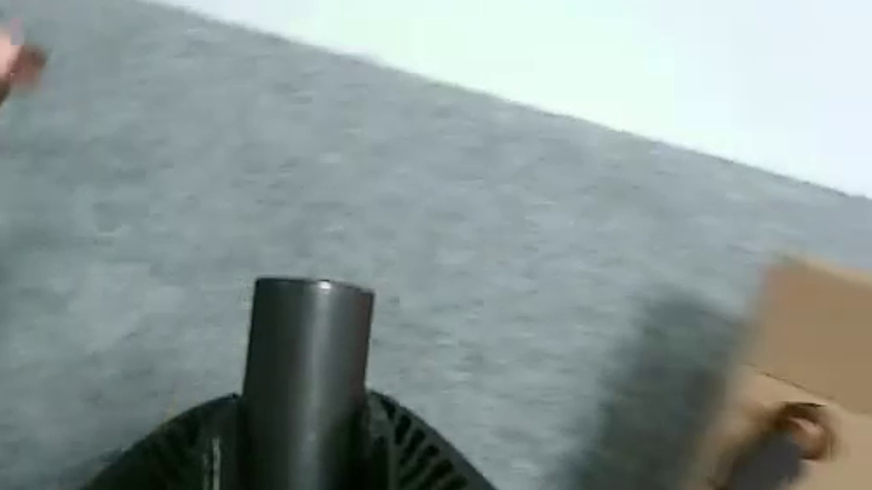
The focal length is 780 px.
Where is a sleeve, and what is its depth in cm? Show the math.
Location: (308, 391)
Edge pixels: (243, 398), (360, 411)
Size in the image = √((360 - 243)² + (411 - 398)²) = 118 px
True size ≈ 1.9 cm
Distance = focal length · true size / size in the image = 780 · 1.9 / 118 = 12.6 cm
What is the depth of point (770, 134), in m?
0.401
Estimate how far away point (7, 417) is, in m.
0.238
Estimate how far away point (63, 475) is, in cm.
22.4
